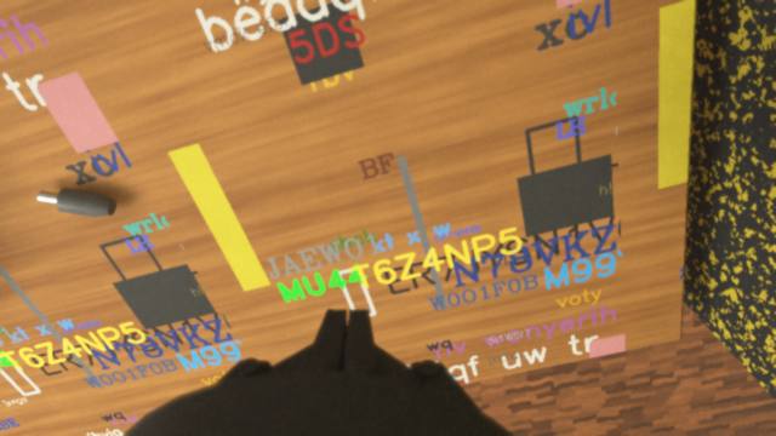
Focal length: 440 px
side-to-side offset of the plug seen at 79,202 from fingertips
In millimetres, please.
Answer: The horizontal offset in the image from the tool tip to the plug seen at 79,202 is 134 millimetres to the left.
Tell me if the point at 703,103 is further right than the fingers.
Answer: yes
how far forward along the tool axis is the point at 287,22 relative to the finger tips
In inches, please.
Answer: Looking down the gripper's axis, the fingertips are behind the point at 287,22 by 4.0 inches.
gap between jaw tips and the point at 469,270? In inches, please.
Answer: The Euclidean distance from the gripper fingertips to the point at 469,270 is 5.0 inches.
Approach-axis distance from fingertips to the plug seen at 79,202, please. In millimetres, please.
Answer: The gripper's remaining advance to be level with the plug seen at 79,202 is 90 millimetres.
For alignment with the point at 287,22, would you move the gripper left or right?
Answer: In this image, the point at 287,22 sits on the gripper's left.
